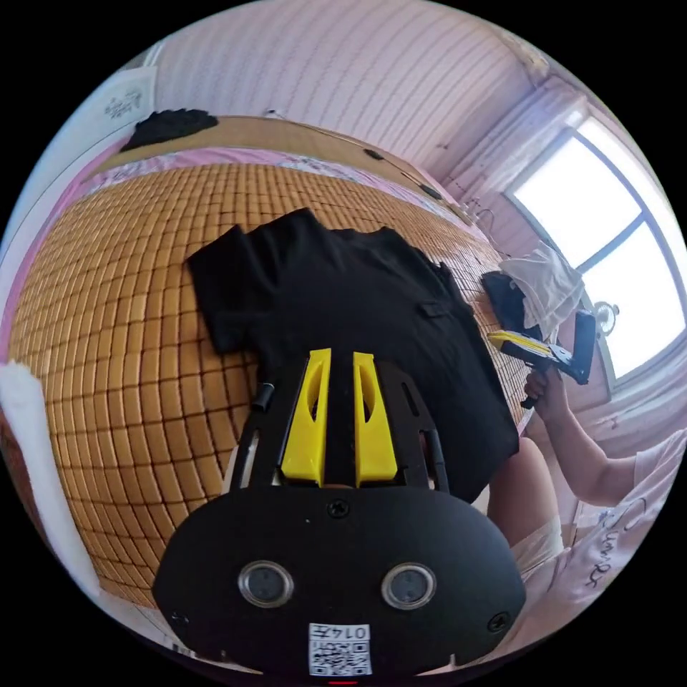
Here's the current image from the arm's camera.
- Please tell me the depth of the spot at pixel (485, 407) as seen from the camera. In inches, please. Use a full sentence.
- Judging by eye, the spot at pixel (485, 407) is 15.5 in from the camera.
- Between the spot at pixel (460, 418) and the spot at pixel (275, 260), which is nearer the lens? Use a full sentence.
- Between the spot at pixel (275, 260) and the spot at pixel (460, 418), the one closer to the camera is the spot at pixel (275, 260).
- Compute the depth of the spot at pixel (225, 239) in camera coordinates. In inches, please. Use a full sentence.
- Looking through the camera, the spot at pixel (225, 239) is about 9.6 in away.
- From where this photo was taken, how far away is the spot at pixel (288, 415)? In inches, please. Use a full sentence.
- Judging by eye, the spot at pixel (288, 415) is 3.1 in from the camera.
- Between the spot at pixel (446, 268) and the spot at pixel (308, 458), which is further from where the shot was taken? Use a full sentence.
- Between the spot at pixel (308, 458) and the spot at pixel (446, 268), the object deeper in the scene is the spot at pixel (446, 268).
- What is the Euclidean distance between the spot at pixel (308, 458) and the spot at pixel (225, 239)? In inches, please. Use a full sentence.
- The segment joining the spot at pixel (308, 458) and the spot at pixel (225, 239) has a length of 12.7 in.
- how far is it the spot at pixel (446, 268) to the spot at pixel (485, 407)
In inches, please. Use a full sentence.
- Measured in 3D, the distance from the spot at pixel (446, 268) to the spot at pixel (485, 407) is 15.8 in.
